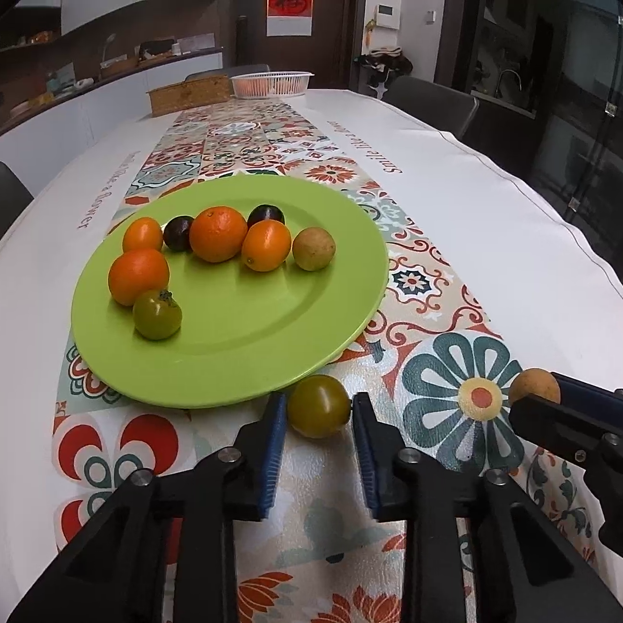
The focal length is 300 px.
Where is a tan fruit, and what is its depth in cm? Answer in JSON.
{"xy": [314, 248], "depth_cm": 17.1}
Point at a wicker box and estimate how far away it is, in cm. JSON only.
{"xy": [188, 95], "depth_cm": 62.7}
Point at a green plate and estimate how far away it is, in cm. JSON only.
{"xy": [274, 345], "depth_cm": 14.3}
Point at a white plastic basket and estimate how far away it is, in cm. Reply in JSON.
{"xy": [272, 83], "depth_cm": 64.9}
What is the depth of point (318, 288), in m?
0.174
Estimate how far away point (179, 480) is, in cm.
7.2
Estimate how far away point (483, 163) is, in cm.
40.1
